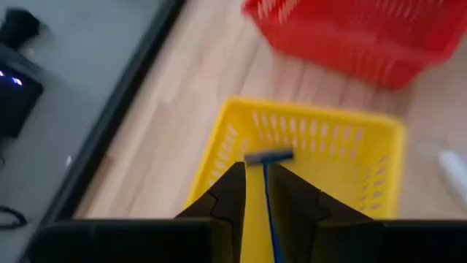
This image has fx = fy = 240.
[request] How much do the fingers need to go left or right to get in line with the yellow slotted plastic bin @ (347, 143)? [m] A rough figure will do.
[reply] Right: 0.07 m.
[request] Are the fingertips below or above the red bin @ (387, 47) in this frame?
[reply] Below.
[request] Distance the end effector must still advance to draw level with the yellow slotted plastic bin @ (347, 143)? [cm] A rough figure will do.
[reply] About 5 cm.
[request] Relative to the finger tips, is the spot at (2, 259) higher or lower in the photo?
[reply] Lower.
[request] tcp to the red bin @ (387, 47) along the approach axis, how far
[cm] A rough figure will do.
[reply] About 6 cm.
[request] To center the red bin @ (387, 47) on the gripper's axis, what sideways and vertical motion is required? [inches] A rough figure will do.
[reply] Right: 3 in, up: 2 in.
